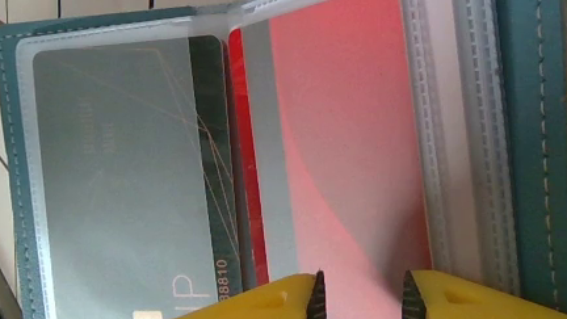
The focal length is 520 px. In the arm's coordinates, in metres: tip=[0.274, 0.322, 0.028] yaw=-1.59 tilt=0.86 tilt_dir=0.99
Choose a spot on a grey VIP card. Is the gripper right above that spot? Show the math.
Grey VIP card: pixel (133, 114)
Going straight down, the gripper lands at: (394, 287)
Error right in the picture ~ -0.069 m
Error up in the picture ~ 0.033 m
Picture right, in the arm's axes = (cos(yaw), sin(yaw)) = (cos(-1.59), sin(-1.59)) = (-0.019, -1.000)
Picture up, in the arm's axes = (-sin(yaw), cos(yaw)) = (1.000, -0.019)
Move = error right * picture right + error up * picture up = -0.069 * (-0.019, -1.000) + 0.033 * (1.000, -0.019) = (0.034, 0.068) m
Goal = tip + move = (0.274, 0.322) + (0.034, 0.068) = (0.308, 0.390) m
Length of the move = sqrt(0.034**2 + 0.068**2) = 0.076 m
Lined up (within 0.02 m)? 0.076 >= 0.02, so no
